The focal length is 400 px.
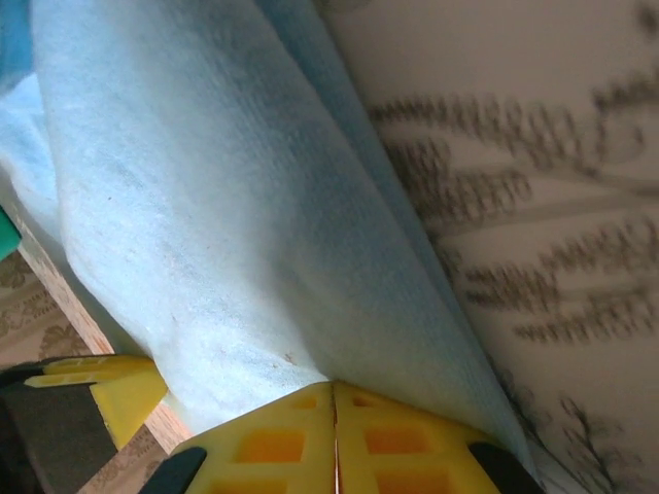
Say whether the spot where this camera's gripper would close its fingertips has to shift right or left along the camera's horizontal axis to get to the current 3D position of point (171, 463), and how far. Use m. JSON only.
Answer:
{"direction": "left", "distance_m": 0.025}

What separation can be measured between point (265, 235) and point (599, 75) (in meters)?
0.06

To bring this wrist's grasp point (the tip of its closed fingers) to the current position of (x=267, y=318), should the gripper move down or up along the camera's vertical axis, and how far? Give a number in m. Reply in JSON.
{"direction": "up", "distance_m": 0.019}

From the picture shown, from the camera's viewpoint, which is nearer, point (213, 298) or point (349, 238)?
point (349, 238)

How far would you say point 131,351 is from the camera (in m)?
0.24

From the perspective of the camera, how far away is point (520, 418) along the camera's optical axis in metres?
0.06

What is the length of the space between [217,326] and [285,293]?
42 mm

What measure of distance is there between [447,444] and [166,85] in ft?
0.25

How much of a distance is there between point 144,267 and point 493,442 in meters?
0.11

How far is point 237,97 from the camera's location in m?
0.06

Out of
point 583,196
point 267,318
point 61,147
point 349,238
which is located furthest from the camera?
point 61,147

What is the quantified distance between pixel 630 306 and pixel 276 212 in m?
0.05

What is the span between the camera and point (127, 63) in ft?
0.25

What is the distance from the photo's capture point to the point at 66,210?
0.482 feet

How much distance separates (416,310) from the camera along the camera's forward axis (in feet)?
0.20

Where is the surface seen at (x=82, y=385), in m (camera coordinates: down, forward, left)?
(0.066, 0.189, 0.119)

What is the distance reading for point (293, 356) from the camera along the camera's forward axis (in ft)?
0.31

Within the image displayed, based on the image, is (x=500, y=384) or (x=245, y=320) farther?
(x=245, y=320)

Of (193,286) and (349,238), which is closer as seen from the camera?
(349,238)

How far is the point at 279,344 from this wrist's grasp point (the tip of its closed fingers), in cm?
1.9

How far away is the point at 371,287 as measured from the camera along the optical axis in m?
0.07

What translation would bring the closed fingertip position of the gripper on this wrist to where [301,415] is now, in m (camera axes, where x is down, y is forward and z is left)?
(-0.005, -0.020, 0.007)

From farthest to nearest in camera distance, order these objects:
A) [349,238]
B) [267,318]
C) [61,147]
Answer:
1. [61,147]
2. [267,318]
3. [349,238]

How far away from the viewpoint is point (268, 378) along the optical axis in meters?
0.11

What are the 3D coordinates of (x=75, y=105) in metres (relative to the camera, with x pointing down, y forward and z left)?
(-0.035, 0.099, 0.064)

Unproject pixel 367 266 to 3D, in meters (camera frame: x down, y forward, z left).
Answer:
(0.003, 0.063, -0.005)

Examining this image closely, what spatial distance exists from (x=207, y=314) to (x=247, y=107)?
0.237 ft
